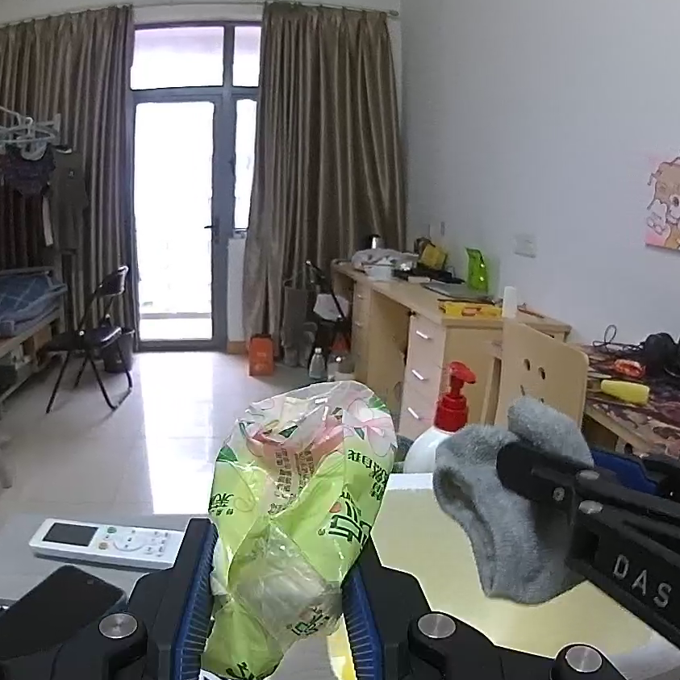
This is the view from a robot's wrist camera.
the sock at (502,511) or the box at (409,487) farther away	box
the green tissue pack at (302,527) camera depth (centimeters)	9.9
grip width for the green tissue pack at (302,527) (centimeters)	3.5
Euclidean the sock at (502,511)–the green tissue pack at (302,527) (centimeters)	10.5
